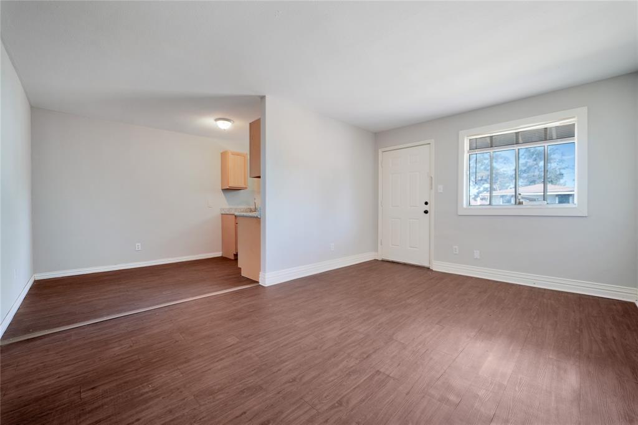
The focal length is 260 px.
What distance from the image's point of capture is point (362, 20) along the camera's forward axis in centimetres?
201

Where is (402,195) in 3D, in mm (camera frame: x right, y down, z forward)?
(1560, -319, 4750)

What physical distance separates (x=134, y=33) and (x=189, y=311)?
8.34ft

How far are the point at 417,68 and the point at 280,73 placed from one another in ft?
4.81

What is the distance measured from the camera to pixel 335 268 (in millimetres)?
4316

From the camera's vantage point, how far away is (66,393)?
1.43m

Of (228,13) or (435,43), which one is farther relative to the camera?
(435,43)

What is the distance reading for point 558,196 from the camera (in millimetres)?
3285

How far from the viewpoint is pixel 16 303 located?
2.61m

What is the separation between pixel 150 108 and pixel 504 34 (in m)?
4.38

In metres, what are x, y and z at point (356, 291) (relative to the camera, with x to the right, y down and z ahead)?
(0.46, 0.98, 3.19)

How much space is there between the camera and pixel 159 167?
15.8ft

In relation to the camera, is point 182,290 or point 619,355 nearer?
point 619,355

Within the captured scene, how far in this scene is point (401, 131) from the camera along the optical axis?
15.7 ft

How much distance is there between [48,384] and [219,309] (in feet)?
4.14

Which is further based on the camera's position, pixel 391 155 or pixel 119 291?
pixel 391 155

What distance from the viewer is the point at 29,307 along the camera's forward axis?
2.68 metres

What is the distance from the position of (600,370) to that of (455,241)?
255cm

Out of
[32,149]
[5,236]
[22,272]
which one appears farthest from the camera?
[32,149]

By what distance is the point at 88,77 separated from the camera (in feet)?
9.32

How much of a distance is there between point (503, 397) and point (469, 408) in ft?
0.80

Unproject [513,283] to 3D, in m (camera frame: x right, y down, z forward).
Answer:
(2.67, 0.97, 3.51)

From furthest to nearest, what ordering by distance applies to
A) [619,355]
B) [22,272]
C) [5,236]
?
1. [22,272]
2. [5,236]
3. [619,355]
